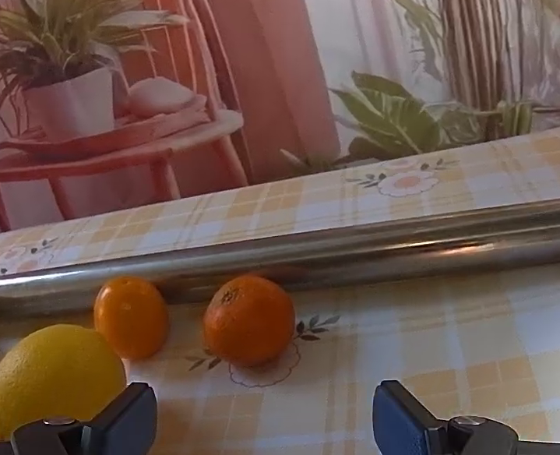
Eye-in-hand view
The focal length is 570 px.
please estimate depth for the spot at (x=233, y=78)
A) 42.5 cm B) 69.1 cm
B)
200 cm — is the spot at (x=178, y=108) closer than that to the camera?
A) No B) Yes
B)
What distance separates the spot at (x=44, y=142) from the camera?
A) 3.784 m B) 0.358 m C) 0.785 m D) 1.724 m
C)
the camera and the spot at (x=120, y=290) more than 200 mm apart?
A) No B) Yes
B)
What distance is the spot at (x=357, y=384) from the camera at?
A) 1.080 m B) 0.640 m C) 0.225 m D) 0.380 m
C)
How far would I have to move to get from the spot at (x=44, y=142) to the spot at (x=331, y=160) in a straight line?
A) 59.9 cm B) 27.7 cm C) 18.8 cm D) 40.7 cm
D)
